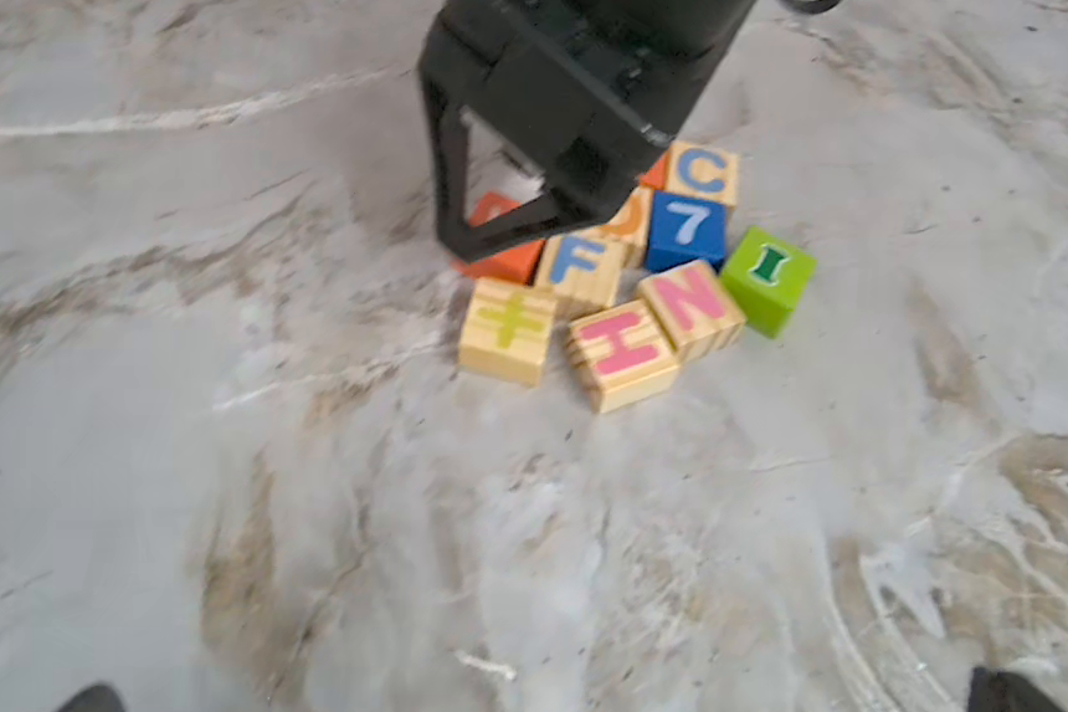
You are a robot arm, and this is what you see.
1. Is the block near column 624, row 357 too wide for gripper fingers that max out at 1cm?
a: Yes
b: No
a
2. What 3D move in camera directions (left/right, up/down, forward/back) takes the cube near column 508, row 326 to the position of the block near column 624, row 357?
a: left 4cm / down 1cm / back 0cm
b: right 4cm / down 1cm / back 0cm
b
